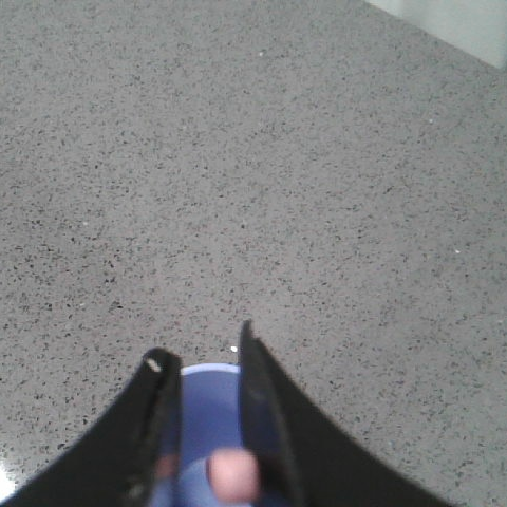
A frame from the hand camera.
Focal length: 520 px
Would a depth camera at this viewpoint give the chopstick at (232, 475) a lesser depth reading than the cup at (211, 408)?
Yes
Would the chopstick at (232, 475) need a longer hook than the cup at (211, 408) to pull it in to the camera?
No
